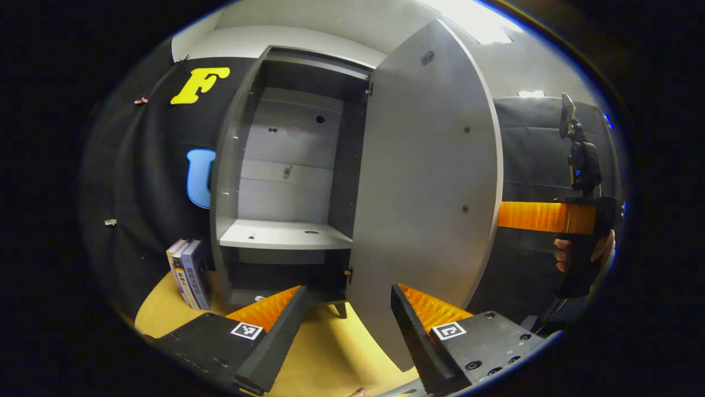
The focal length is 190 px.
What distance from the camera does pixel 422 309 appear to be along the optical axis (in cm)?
9.3

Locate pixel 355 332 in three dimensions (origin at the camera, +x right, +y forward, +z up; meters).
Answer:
(0.011, 0.438, -0.486)

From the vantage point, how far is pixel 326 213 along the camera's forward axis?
733mm

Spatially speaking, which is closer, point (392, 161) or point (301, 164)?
point (392, 161)

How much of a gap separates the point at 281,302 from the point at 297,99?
781 mm

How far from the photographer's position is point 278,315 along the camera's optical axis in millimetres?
88

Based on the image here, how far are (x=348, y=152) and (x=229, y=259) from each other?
21.19 inches

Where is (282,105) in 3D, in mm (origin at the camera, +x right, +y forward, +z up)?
(-281, 609, 426)

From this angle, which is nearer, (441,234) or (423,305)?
(423,305)

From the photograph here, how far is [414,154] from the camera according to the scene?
302 mm

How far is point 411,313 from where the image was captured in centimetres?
8.9

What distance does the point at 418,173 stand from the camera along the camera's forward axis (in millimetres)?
292

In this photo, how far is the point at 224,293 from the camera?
0.32 meters

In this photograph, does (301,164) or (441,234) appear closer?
(441,234)

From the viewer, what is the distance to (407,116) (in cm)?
31.8

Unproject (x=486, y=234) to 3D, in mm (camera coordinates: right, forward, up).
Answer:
(162, 172, -48)

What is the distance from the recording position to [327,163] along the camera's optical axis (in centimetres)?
71.7

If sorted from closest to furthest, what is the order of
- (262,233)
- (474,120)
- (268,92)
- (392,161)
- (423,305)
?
(423,305), (474,120), (392,161), (262,233), (268,92)

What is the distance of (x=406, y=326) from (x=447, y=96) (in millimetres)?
336

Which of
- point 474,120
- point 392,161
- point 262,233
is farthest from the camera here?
point 262,233

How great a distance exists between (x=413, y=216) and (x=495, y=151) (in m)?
0.18

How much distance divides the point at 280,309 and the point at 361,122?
557mm

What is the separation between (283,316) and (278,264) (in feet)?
2.12
